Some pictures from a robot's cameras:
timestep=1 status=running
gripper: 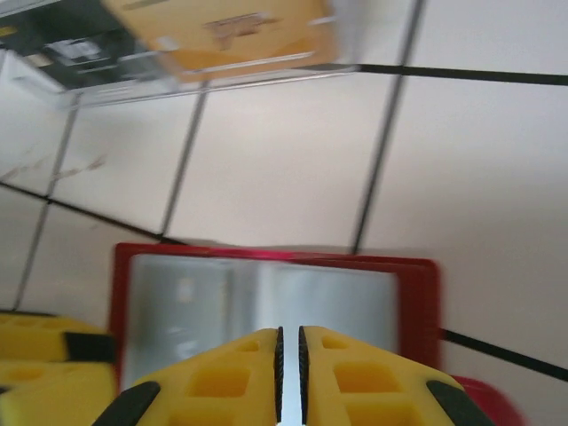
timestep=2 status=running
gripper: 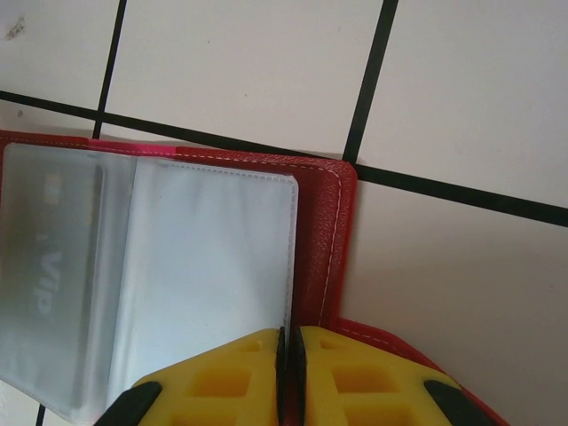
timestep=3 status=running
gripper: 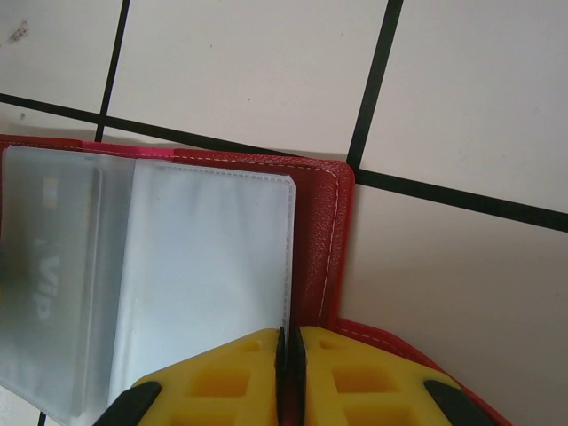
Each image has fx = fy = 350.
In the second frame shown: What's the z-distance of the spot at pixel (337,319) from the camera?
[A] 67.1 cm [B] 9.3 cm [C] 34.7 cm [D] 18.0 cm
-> [B] 9.3 cm
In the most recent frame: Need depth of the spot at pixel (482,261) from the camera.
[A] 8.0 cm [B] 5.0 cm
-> [A] 8.0 cm
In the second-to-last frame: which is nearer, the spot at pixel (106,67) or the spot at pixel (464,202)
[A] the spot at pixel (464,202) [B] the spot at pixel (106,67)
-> [A] the spot at pixel (464,202)
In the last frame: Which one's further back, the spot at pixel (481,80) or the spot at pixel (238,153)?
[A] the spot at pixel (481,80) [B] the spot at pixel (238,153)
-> [B] the spot at pixel (238,153)
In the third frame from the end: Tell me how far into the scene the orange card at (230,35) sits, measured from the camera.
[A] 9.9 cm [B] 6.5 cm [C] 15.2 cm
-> [C] 15.2 cm
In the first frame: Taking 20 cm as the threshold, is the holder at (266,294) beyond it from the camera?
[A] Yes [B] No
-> [B] No
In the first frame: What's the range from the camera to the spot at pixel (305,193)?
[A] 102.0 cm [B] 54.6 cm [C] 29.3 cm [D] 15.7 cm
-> [D] 15.7 cm
